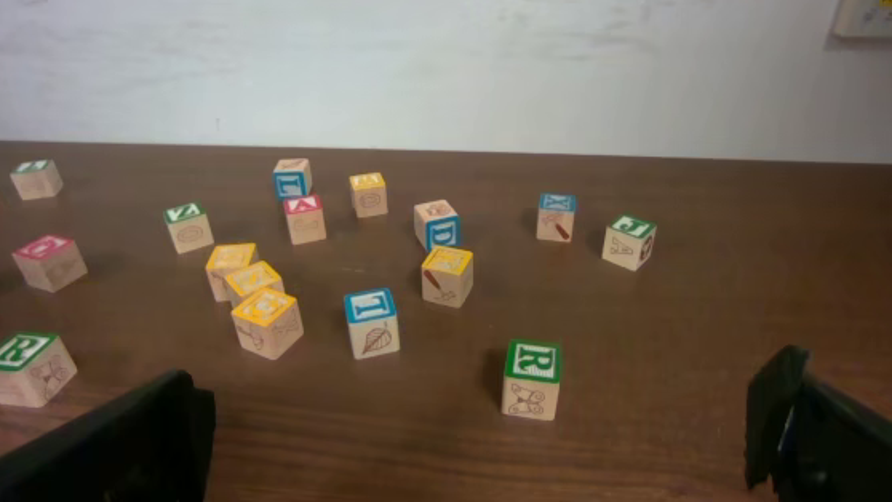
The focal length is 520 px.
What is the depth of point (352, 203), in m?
0.524
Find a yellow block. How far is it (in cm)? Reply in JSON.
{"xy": [448, 259], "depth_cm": 38.1}
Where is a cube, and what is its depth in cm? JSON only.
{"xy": [370, 307], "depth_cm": 33.4}
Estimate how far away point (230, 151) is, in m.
0.651
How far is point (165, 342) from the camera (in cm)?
35.3
